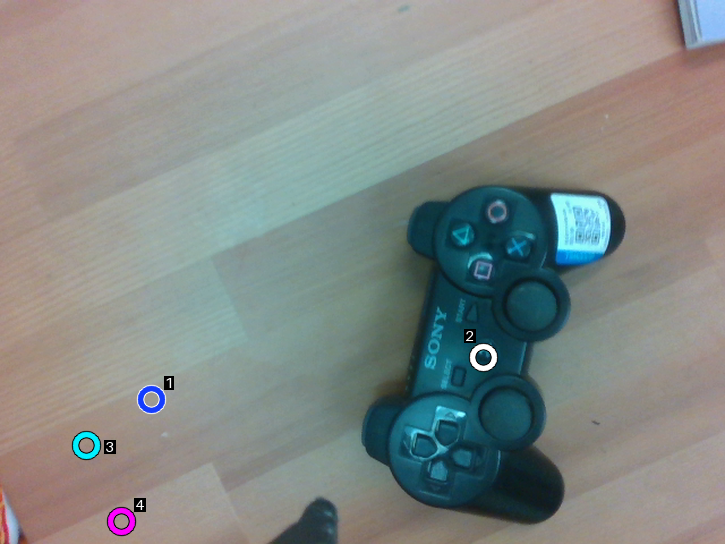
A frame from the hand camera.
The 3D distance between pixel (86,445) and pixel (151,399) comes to 3.4 cm.
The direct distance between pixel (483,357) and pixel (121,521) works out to 17.4 cm.
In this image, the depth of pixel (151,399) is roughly 30.0 cm.
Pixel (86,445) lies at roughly 30.0 cm from the camera.
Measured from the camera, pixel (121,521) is 30.1 cm away.
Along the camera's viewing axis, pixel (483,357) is 25.7 cm out.
